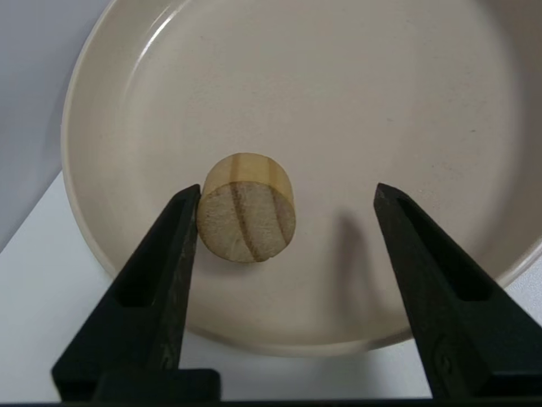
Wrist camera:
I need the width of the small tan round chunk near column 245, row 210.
3 cm
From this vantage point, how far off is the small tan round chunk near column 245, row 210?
12 cm
